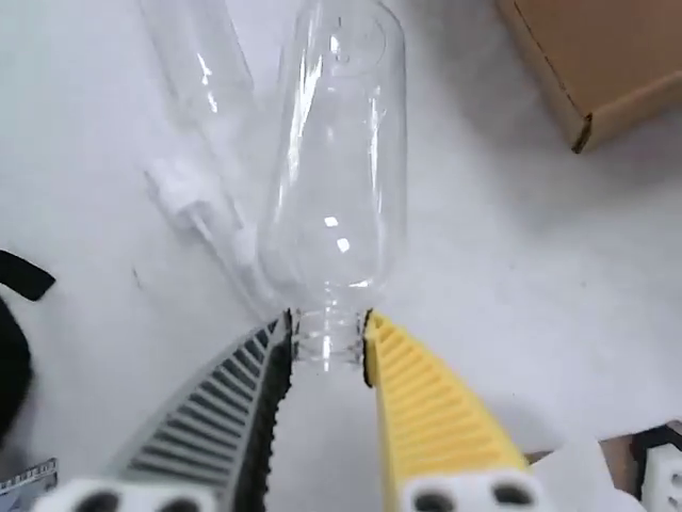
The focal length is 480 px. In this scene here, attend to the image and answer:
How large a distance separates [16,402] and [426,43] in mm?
326

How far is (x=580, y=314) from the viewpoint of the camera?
0.202 meters

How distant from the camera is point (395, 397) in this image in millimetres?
104

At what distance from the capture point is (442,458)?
0.087 m

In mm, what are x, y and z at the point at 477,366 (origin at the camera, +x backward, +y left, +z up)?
(-216, -61, -49)

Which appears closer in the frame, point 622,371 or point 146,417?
point 622,371

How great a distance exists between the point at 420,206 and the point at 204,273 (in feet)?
0.416

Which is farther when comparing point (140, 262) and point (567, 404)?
point (140, 262)

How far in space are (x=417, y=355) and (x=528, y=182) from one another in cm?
12.7

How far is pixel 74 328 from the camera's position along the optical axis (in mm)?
302

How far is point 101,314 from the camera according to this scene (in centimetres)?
29.5

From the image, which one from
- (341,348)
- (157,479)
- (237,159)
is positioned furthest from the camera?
(237,159)

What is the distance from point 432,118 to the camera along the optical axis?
22.7cm

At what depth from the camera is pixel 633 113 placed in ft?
0.564

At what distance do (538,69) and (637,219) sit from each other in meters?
0.073

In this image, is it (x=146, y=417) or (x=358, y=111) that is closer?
(x=358, y=111)

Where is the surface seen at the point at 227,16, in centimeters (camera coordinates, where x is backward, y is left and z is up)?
(-27.0, 6.4, 13.4)

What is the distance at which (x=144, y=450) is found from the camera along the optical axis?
8.4 cm

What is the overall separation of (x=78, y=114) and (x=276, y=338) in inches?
10.47

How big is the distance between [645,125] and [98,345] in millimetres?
308

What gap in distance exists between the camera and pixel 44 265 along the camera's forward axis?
31.3 centimetres

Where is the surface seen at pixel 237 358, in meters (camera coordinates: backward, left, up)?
(-0.111, 0.024, -0.024)

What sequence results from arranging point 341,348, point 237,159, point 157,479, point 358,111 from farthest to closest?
point 237,159 > point 358,111 > point 341,348 > point 157,479
